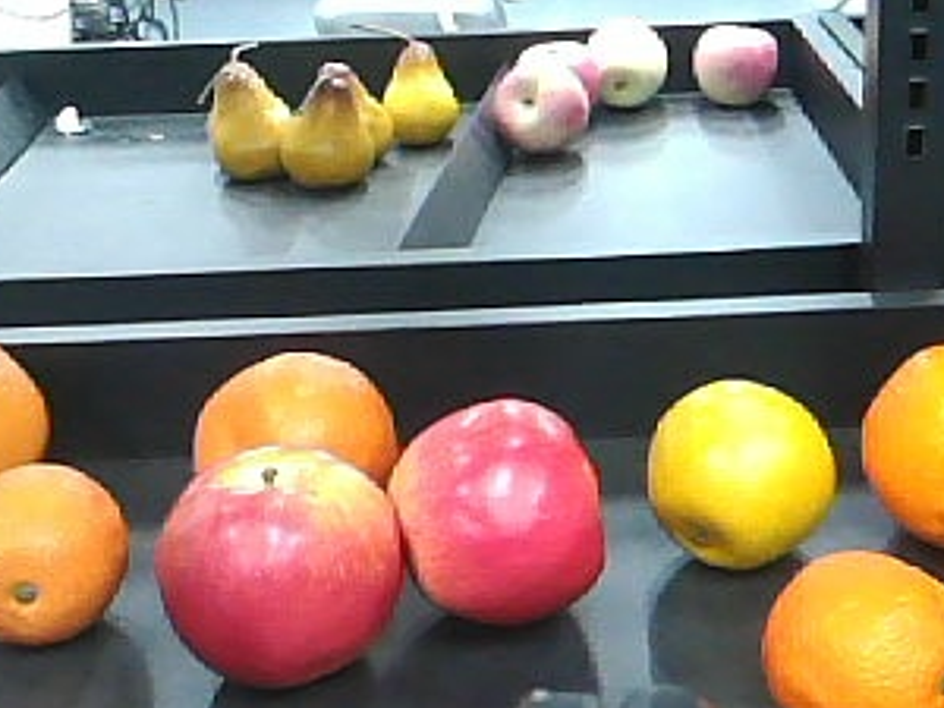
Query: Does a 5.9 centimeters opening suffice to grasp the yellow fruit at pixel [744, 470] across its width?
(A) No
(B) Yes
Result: (A)
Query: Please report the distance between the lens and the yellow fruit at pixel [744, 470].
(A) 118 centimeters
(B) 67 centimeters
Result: (B)
